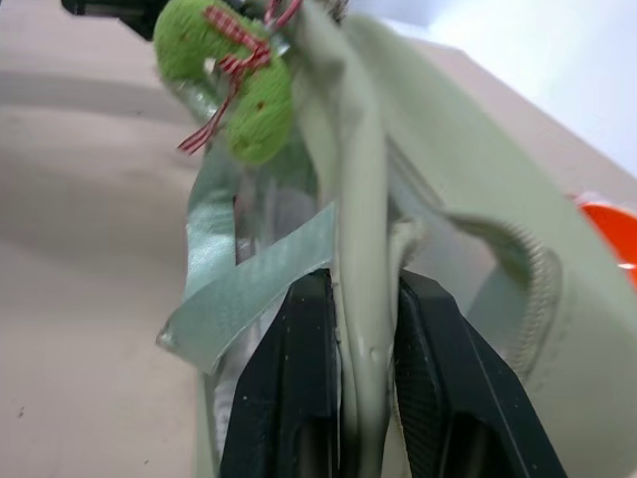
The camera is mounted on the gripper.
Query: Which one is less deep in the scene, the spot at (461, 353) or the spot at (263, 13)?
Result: The spot at (461, 353)
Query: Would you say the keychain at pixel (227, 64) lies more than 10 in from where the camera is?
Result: No
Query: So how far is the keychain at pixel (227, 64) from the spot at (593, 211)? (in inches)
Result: 13.7 in
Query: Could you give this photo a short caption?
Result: Robot gripper holding a pale zippered pouch
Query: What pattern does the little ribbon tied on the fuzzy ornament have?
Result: Red and white checks
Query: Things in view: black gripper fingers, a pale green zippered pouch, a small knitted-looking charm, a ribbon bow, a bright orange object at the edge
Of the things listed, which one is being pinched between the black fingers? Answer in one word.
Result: Pouch
